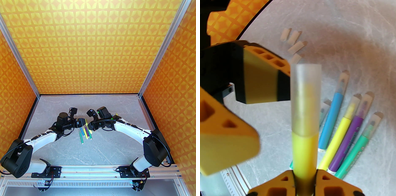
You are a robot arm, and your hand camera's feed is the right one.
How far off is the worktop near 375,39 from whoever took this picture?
0.217 m
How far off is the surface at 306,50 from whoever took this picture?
0.295 m
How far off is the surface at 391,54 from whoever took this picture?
0.196 m
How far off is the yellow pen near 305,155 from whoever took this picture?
0.071 m
